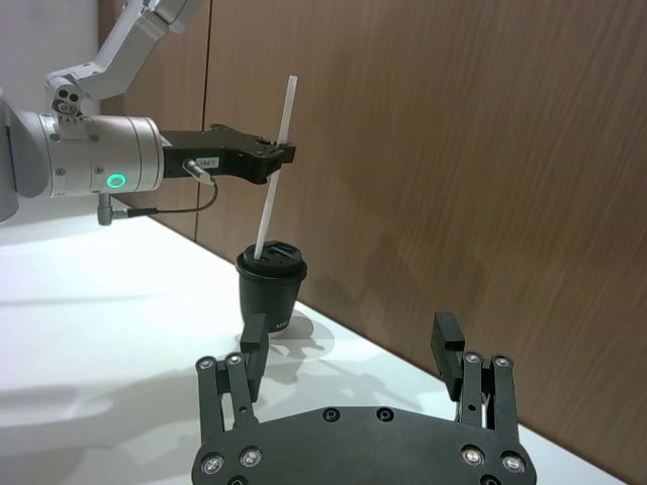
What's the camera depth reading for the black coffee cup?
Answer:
18.3 inches.
